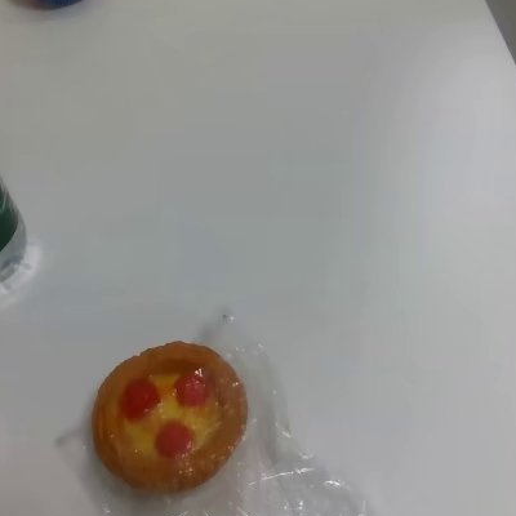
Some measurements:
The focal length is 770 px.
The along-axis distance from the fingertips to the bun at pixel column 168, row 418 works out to 0.215 metres.
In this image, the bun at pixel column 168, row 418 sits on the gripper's left.
